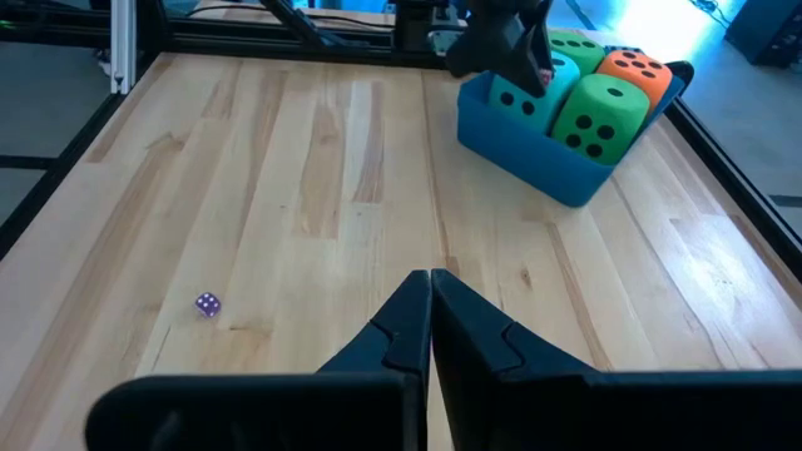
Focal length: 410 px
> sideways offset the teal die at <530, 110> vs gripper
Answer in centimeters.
Something like 14.1 cm to the right.
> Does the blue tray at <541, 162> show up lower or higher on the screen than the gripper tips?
In the shot, the blue tray at <541, 162> appears higher than the gripper tips.
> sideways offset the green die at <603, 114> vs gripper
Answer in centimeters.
Something like 20.3 cm to the right.
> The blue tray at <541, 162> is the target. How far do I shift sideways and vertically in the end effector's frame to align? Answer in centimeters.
Go 13.8 cm to the right and 3.4 cm down.
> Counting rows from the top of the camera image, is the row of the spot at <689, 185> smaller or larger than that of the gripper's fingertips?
The row number is smaller for the spot at <689, 185>.
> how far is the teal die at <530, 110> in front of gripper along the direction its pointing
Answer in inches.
It's 15.5 in.
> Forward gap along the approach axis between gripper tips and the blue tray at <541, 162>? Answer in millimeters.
It's 326 mm.
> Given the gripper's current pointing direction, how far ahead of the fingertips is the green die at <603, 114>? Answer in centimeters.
Roughly 34.5 cm.
